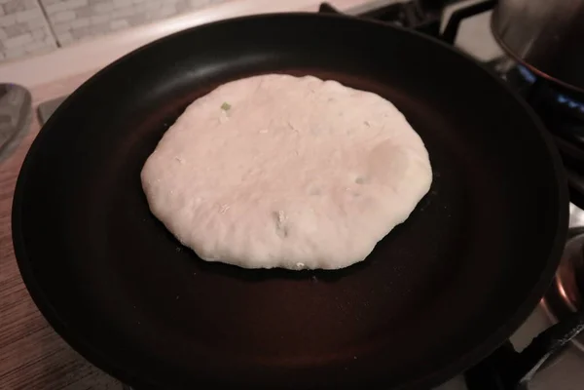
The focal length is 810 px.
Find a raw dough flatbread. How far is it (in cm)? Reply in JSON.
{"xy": [287, 174], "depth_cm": 44.6}
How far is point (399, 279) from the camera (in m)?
0.418
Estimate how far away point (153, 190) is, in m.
0.443
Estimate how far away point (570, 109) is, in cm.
46.6
